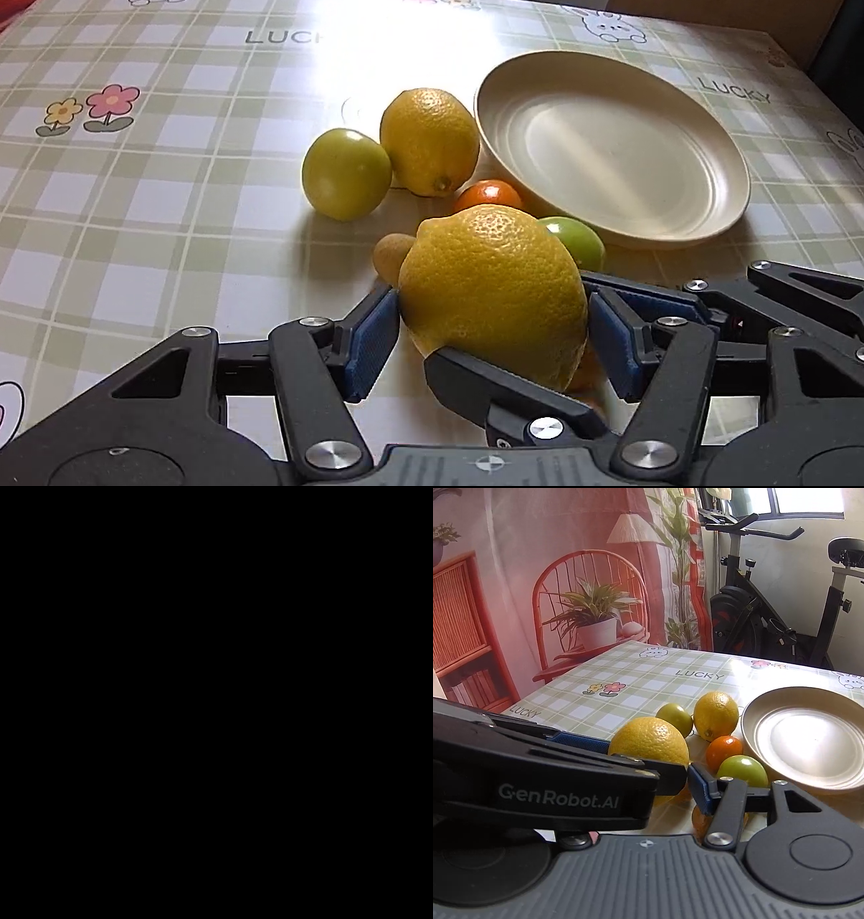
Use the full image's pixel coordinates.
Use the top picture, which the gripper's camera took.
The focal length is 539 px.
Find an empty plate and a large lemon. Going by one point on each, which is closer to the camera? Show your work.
Empty plate: at (717, 217), depth ~ 31.7 cm
Large lemon: at (495, 295), depth ~ 13.4 cm
Compare the depths: 13.4 < 31.7
Closer to the camera: large lemon
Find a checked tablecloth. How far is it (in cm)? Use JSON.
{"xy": [145, 146], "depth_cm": 28.2}
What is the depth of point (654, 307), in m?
0.147
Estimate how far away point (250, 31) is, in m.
0.401
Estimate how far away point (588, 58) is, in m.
0.416
